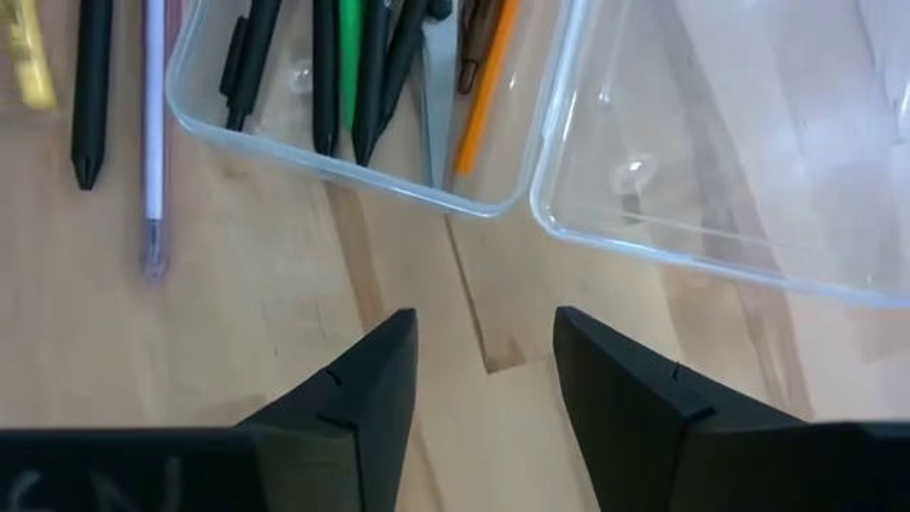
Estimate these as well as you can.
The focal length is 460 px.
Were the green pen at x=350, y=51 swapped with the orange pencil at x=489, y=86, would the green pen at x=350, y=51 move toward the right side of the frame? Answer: yes
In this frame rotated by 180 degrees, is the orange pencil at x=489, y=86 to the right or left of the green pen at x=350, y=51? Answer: left
